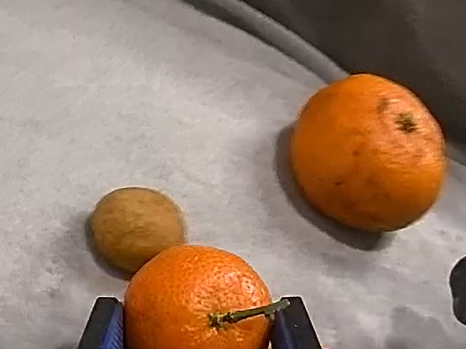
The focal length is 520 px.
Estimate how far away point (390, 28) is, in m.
0.281
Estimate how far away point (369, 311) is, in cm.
19.7
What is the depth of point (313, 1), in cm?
28.7
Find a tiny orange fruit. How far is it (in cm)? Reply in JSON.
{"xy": [365, 150], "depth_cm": 19.4}
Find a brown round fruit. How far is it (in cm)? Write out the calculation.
Pixel: (137, 222)
Edges: (94, 248), (172, 202)
Apparent span = sqrt((172 - 94)^2 + (248 - 202)^2) = 91 px
Real span: about 2.8 cm
Distance = focal length * real span / apparent span = 520 * 2.8 / 91 = 16.0 cm
